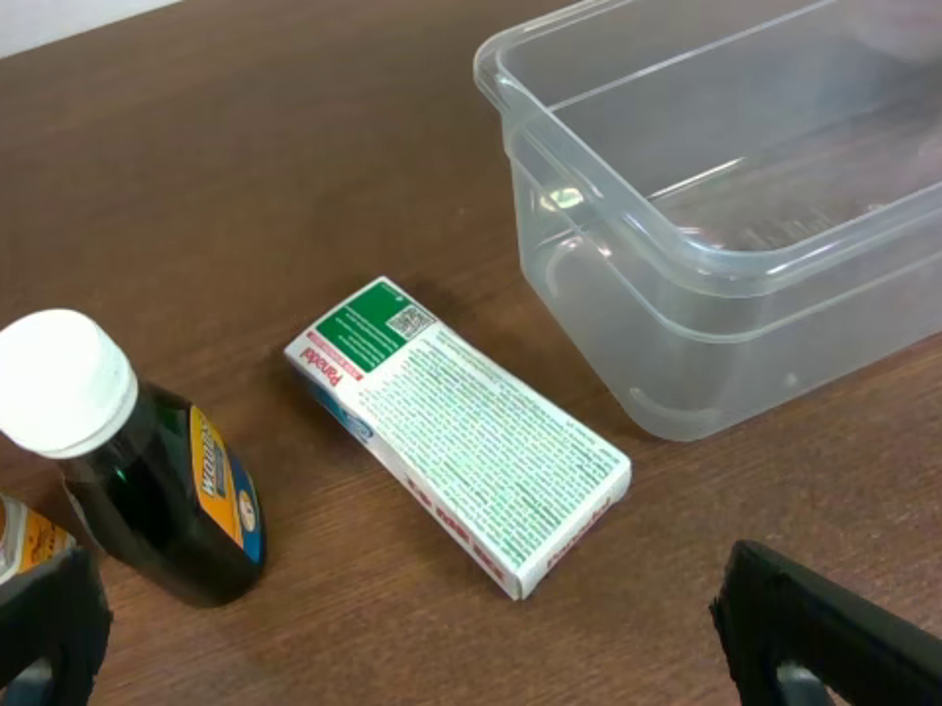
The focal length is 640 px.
If the items were listed from top to bottom as they appear in the image, would the bottle near x=156, y=481 come before the white cap near x=52, y=371?
=> No.
Moving sideways, through which edge could the container near x=780, y=189 leave the frame after the shorter trip: left or right?
=> Right.
If the wrist turned the camera toward the bottle near x=156, y=481, would it be turning left or right?
=> Left.
